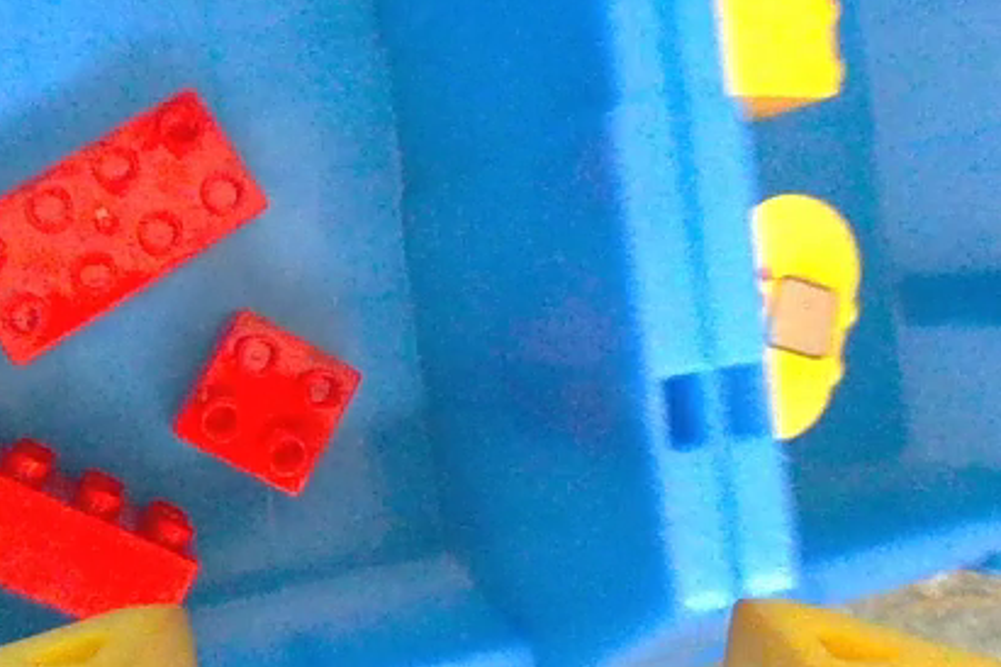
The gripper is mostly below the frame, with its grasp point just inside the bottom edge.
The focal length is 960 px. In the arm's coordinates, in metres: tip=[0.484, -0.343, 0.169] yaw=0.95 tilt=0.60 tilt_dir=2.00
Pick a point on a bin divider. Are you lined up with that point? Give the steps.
Bin divider: at (554, 200)
Going straight down, the gripper lands at: (274, 490)
Offset right in the image ≈ 0.039 m
Offset up in the image ≈ 0.056 m
Image right, in the arm's axes = (cos(yaw), sin(yaw)) = (cos(0.95), sin(0.95)) = (0.582, 0.813)
Image up, in the arm's axes = (-sin(yaw), cos(yaw)) = (-0.813, 0.582)
Move = offset right * image right + offset up * image up = 0.039 * (0.582, 0.813) + 0.056 * (-0.813, 0.582) = (-0.023, 0.064) m
New position = tip + move = (0.484, -0.343) + (-0.023, 0.064) = (0.461, -0.279) m
Distance to move = sqrt((-0.023)^2 + 0.064^2) = 0.068 m
Lined up (within 0.02 m)? 0.068 >= 0.02, so no
